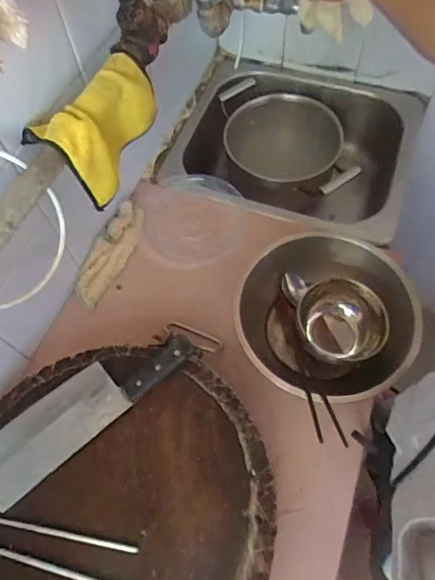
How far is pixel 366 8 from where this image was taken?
0.58 m

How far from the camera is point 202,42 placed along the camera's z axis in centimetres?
82.4

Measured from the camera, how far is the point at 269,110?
874 millimetres

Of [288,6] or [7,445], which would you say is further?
[288,6]

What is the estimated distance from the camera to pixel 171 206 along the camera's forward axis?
0.76m

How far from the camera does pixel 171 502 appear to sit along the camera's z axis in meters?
0.53

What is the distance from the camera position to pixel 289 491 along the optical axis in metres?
0.58

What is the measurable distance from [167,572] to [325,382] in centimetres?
29.6

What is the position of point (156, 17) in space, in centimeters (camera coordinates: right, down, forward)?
(-7.1, -31.8, 51.9)

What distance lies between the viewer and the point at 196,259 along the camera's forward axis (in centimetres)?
71.3

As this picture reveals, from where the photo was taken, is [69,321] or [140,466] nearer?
[140,466]

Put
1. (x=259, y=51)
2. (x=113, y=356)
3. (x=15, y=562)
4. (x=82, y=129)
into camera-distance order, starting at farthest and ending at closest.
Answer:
1. (x=259, y=51)
2. (x=113, y=356)
3. (x=15, y=562)
4. (x=82, y=129)

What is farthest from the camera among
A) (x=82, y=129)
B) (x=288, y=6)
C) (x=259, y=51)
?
(x=259, y=51)

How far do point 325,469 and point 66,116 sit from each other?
51.1cm

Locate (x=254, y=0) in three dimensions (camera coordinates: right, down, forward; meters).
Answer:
(0.057, -0.440, 0.674)

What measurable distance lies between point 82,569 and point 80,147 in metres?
0.44

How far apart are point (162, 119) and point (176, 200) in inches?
11.25

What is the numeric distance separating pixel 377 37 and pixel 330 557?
0.79 meters

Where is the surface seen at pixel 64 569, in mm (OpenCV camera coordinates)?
(-161, 294, 504)

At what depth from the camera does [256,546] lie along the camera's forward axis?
0.50m

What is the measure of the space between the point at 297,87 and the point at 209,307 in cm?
47.7

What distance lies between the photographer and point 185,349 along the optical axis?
22.70 inches

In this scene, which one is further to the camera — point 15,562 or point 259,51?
point 259,51
